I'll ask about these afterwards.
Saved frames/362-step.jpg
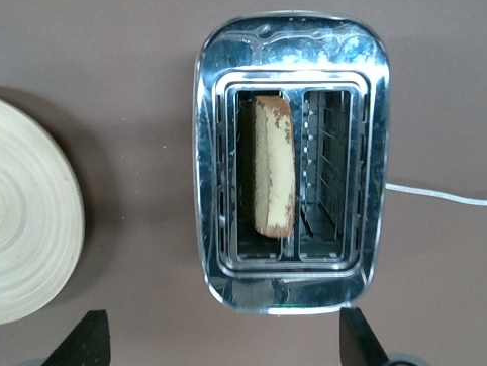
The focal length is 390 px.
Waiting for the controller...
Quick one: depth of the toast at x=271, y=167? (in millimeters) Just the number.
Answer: 263
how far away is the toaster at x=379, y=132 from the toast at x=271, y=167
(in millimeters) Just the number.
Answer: 100
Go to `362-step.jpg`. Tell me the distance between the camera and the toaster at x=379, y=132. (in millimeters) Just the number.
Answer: 303
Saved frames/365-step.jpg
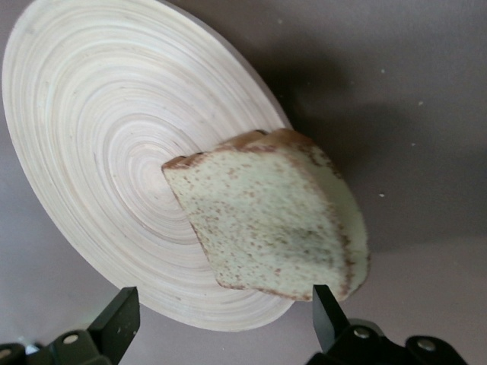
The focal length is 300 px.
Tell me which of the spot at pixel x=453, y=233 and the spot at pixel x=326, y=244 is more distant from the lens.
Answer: spot at pixel x=453, y=233
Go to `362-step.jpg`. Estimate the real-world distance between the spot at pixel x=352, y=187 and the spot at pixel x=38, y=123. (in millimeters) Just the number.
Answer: 390
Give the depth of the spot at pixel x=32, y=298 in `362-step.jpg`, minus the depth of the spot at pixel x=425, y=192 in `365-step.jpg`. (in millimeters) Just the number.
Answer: 315
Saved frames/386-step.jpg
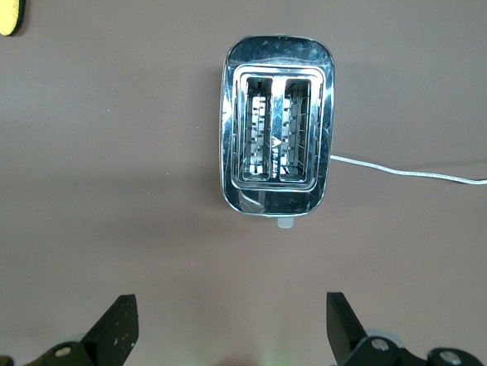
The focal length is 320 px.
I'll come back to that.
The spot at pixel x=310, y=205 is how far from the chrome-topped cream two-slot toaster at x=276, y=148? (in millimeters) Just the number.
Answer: 95
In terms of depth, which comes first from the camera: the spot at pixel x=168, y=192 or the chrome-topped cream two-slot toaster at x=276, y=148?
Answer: chrome-topped cream two-slot toaster at x=276, y=148
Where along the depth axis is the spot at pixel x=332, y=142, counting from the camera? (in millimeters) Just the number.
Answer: 616
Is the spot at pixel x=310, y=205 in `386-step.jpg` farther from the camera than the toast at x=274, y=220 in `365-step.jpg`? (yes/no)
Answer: yes
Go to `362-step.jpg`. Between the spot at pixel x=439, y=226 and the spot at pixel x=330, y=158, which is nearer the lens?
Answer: spot at pixel x=330, y=158
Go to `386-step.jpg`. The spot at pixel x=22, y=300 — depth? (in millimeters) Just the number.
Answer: 701
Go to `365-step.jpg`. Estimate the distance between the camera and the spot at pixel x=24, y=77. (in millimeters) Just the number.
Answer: 239
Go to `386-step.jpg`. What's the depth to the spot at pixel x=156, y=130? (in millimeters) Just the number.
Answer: 622
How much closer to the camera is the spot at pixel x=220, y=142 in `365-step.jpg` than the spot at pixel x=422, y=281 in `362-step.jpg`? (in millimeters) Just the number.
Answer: 320
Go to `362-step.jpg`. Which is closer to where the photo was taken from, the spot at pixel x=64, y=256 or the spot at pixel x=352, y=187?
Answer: spot at pixel x=352, y=187
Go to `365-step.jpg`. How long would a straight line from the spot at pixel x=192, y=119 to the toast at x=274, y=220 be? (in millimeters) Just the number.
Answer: 94
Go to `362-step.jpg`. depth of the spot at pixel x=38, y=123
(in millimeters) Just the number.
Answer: 485
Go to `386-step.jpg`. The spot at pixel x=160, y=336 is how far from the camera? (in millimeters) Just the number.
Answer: 705
